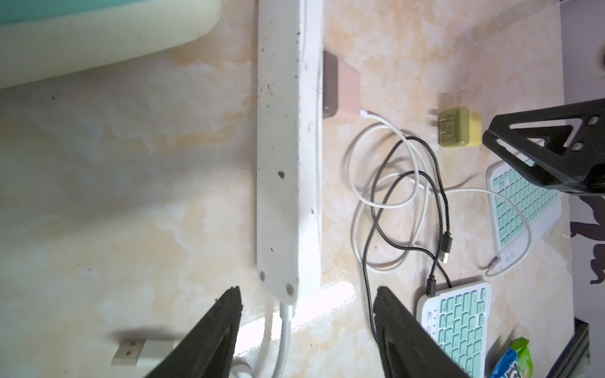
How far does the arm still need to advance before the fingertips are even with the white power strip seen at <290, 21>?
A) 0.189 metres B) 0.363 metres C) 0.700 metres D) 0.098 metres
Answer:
D
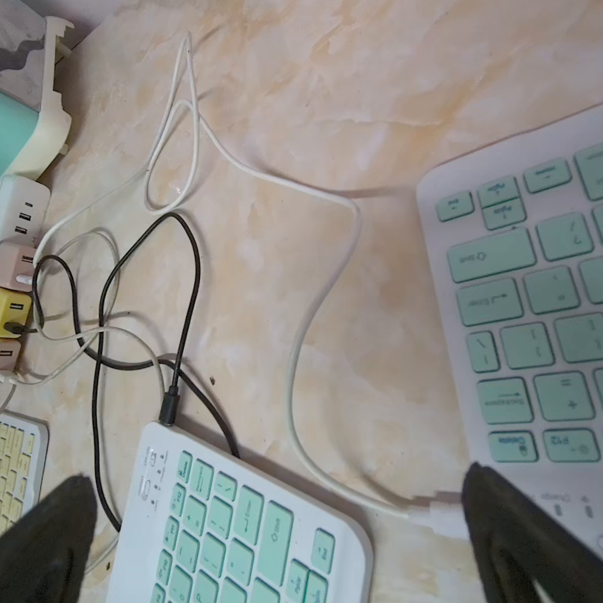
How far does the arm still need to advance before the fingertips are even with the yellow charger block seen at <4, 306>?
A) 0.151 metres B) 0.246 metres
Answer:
B
